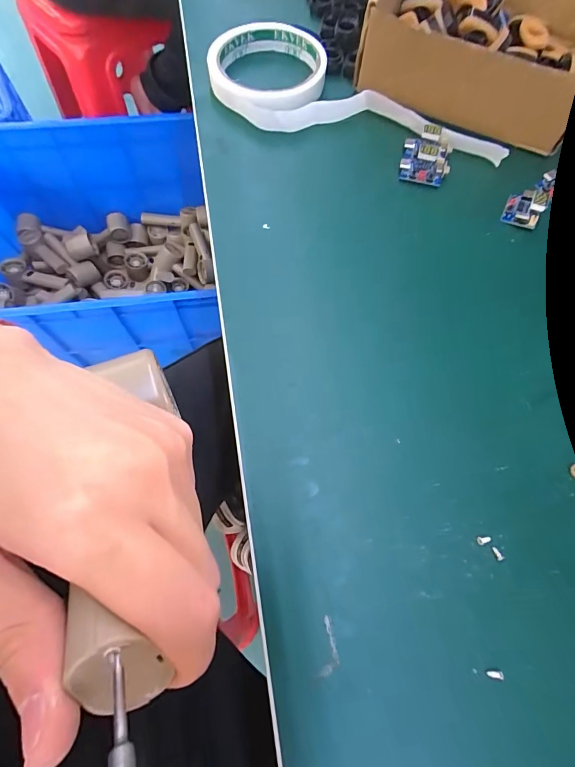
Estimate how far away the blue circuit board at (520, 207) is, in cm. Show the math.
Endpoints: (526, 190), (526, 230)
Actual span ~ 2.7 cm
Span in pixels = 230 - 190 = 40 px
Focal length ~ 390 px
Distance from the camera = focal length * actual span / span in pixels = 390 * 2.7 / 40 = 26.3 cm
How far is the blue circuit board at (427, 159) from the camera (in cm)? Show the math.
Endpoints: (427, 123), (427, 186)
Actual span ~ 4.5 cm
Span in pixels = 186 - 123 = 63 px
Distance from the camera = focal length * actual span / span in pixels = 390 * 4.5 / 63 = 27.9 cm
